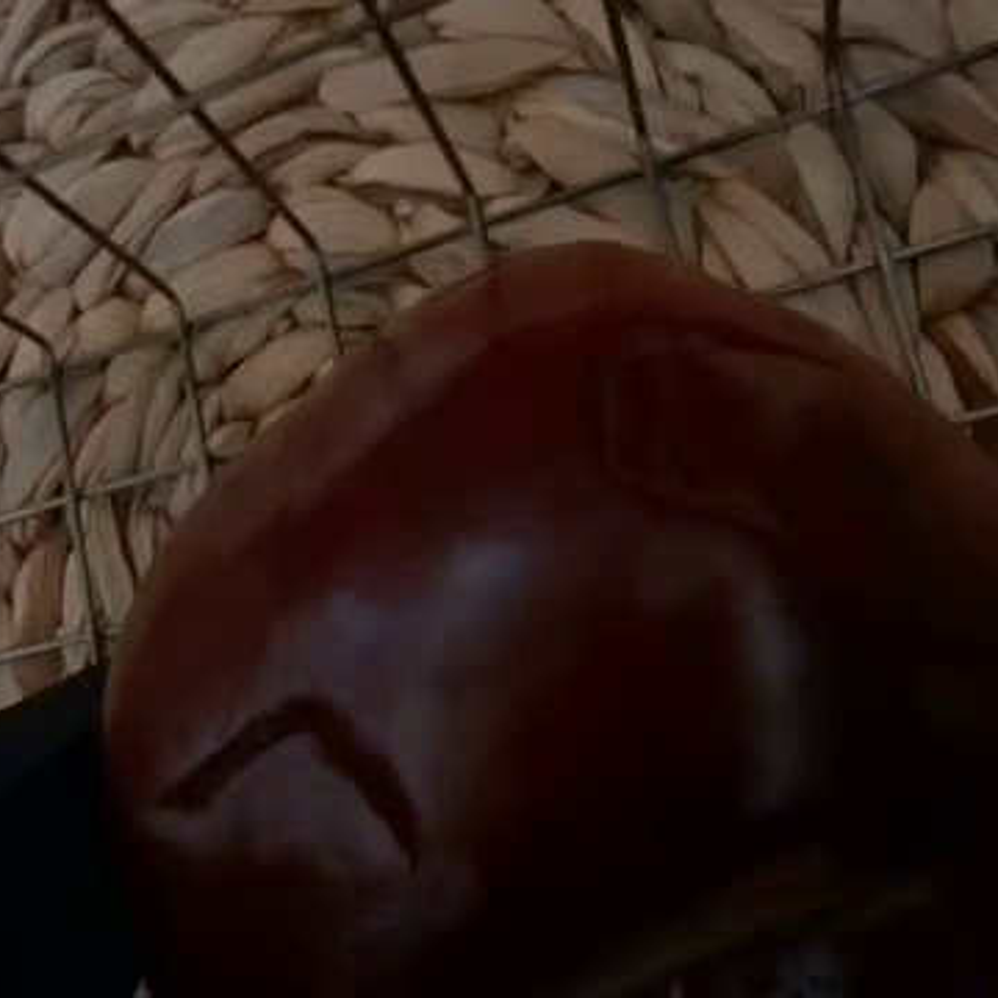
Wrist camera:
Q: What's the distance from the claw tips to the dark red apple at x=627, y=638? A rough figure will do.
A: 5 centimetres.
